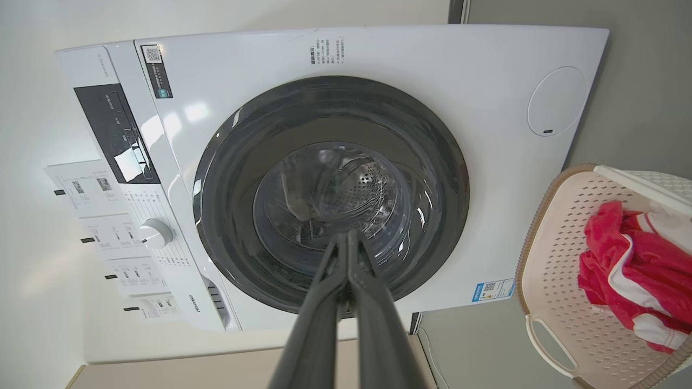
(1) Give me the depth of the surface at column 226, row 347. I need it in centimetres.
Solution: 117.7 cm
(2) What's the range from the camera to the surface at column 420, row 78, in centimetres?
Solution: 37.9 cm
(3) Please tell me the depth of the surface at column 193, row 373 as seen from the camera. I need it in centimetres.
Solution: 107.5 cm
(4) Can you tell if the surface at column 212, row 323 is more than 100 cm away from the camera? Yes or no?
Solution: No
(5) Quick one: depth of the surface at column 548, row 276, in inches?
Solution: 17.2 in
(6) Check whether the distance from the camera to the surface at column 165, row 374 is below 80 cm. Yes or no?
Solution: No
